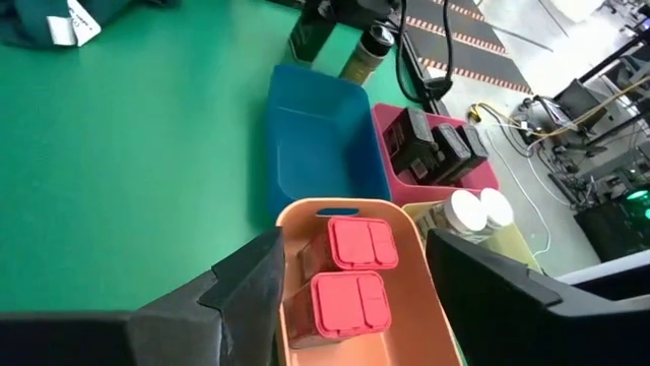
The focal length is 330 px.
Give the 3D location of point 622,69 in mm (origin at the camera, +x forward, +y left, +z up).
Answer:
(2964, -2637, 1046)

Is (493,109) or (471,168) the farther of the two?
(493,109)

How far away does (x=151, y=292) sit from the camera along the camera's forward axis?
0.918ft

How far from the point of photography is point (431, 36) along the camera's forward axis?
3.026 metres

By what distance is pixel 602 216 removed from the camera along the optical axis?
7.688 ft

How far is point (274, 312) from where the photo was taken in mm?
93

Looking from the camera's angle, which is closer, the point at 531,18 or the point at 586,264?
the point at 586,264

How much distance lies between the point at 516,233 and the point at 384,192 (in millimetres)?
202

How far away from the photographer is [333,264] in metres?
0.274

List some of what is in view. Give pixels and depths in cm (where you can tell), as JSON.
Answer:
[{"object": "blue tray", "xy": [316, 132], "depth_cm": 45.6}, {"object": "orange tray", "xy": [427, 295], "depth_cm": 31.0}, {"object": "pink tray", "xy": [391, 167]}]

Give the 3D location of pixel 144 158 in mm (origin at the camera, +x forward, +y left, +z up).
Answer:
(335, 189, 28)

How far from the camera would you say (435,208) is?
13.86 inches

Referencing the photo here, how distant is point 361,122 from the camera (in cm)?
43.7

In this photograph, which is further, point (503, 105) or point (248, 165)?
point (503, 105)

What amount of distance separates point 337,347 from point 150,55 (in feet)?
1.303

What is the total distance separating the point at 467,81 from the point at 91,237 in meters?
3.093

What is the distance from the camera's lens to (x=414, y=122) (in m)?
0.415

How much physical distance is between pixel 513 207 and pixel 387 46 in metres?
2.085
